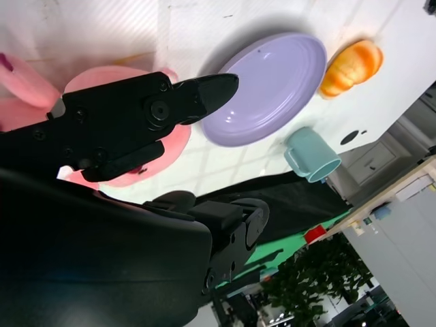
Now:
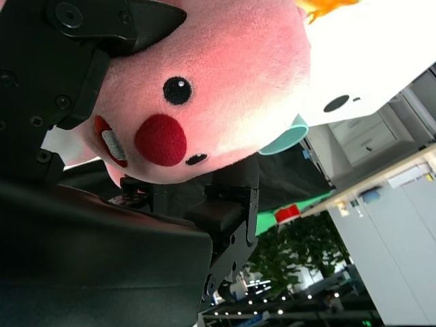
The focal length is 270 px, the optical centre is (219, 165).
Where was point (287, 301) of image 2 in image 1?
out of view
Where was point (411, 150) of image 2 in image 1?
[410, 165]
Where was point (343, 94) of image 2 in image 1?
[354, 130]
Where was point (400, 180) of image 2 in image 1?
[406, 193]
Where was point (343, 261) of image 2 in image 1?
[365, 284]
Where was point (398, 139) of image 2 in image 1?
[397, 156]
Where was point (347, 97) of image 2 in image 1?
[357, 131]
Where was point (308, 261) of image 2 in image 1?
[330, 288]
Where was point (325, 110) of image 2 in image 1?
[341, 143]
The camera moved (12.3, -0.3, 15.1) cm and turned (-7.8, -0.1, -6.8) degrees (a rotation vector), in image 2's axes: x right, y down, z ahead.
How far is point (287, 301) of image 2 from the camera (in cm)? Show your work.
In image 1: out of view, so can't triangulate
Depth by eye ≈ 436.6 cm
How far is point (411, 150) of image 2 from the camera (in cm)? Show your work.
In image 1: (410, 165)
Lens distortion: small
Corrected for the turn = (410, 165) rotated by (7.8, 0.1, 6.8) degrees = (412, 151)
Parallax in x = 412 - 411 = 1 px, too small to triangulate
Depth by eye ≈ 160.1 cm
